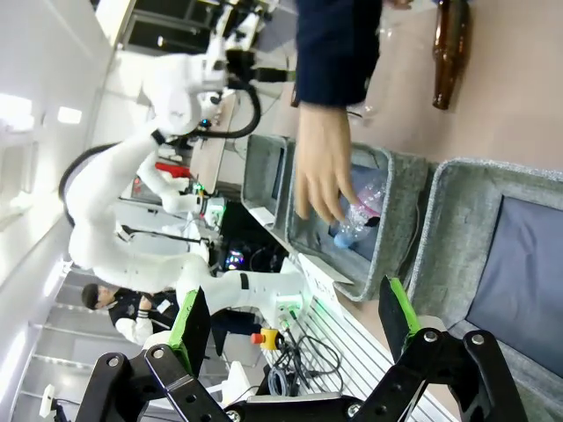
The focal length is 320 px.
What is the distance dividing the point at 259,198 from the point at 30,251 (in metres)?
3.52

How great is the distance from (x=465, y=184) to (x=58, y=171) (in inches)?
183.74

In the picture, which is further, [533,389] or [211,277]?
[211,277]

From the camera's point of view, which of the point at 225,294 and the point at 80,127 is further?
the point at 80,127

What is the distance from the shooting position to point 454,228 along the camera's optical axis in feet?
1.14

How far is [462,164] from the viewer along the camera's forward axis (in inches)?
11.66

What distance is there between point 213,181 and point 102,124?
3905mm

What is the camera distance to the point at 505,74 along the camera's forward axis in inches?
12.91

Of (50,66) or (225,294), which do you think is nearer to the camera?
(225,294)

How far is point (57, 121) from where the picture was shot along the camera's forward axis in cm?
326.7

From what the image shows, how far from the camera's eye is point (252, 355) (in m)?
3.00

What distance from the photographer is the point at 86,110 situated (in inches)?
166.80

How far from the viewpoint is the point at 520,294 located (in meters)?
0.29

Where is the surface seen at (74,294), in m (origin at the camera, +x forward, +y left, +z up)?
(3.821, 2.981, -1.100)

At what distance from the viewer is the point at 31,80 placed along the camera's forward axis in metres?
2.34

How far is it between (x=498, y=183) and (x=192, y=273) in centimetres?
80.2

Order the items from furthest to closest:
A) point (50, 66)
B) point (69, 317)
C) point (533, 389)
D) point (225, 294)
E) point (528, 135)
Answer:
1. point (69, 317)
2. point (50, 66)
3. point (225, 294)
4. point (528, 135)
5. point (533, 389)

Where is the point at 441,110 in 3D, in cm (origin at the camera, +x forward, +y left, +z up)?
(43.8, -24.8, 16.7)

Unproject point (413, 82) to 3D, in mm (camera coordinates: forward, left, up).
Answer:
(498, -233, 239)

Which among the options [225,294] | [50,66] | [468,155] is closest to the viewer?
[468,155]

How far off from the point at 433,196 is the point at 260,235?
2.20 metres

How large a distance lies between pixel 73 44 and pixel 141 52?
1.53m

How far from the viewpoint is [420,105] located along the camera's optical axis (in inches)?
18.93
